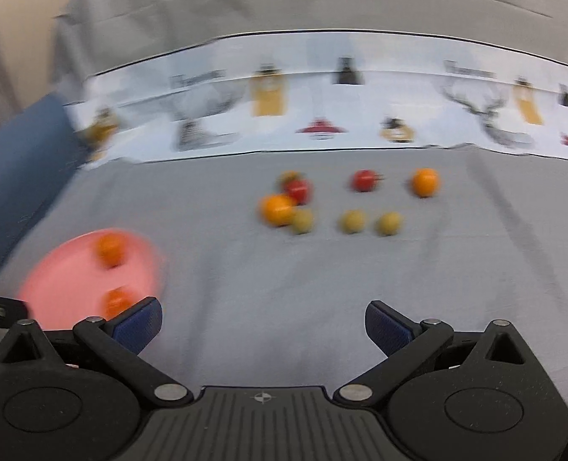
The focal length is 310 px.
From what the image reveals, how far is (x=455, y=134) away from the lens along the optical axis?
49.6 centimetres

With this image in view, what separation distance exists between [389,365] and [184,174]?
0.469 meters

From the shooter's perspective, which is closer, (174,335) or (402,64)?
(174,335)

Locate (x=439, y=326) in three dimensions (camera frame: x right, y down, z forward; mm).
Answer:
(48, 29, 85)

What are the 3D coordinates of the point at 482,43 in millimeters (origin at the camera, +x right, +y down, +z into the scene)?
(456, -417, 509)

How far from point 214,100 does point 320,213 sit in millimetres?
359

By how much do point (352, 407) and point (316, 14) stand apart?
65.2 centimetres

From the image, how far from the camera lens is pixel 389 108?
557 mm

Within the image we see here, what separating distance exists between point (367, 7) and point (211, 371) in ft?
2.207

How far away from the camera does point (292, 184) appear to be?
39.9cm

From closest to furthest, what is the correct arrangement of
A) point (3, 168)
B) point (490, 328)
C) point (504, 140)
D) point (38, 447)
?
point (38, 447) → point (490, 328) → point (3, 168) → point (504, 140)

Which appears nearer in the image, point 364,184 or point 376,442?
point 376,442

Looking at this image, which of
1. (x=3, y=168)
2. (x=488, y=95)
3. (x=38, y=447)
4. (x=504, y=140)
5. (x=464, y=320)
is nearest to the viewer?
(x=38, y=447)

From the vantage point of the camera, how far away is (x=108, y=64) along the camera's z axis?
20.92 inches

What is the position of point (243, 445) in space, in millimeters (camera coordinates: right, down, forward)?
(-6, 36, 43)

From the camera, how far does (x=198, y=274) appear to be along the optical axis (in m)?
0.327

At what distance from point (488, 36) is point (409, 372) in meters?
0.778

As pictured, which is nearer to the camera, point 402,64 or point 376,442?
point 376,442

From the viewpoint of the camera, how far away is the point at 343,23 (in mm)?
526

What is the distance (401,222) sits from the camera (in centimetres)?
35.0

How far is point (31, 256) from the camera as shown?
1.130ft

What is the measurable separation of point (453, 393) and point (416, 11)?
70.9 cm

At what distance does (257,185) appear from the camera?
440 mm
